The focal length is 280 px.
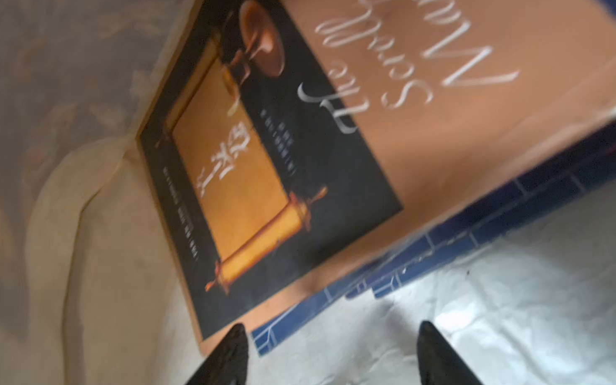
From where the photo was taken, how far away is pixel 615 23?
5.6 cm

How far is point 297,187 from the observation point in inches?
4.40

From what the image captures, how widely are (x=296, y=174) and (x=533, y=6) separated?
8.6 centimetres

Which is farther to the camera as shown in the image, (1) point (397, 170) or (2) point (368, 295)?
(2) point (368, 295)

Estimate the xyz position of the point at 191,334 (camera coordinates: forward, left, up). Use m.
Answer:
(0.190, 0.072, -0.083)

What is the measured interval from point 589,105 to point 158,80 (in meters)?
0.212

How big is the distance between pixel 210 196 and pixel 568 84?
0.466 ft

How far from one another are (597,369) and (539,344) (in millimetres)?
19

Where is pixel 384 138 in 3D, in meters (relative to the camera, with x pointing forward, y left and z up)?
(0.089, -0.025, 0.016)

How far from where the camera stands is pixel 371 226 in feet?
0.307

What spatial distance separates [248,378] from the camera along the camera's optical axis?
0.198 m

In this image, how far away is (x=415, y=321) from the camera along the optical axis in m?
0.153

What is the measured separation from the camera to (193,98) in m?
0.151

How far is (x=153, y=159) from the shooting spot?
0.179 meters

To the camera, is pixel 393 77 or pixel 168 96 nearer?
pixel 393 77

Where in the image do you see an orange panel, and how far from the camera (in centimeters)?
(455,125), 7.6 centimeters

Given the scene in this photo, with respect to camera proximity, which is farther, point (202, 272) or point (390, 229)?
point (202, 272)

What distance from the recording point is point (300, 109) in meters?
0.108
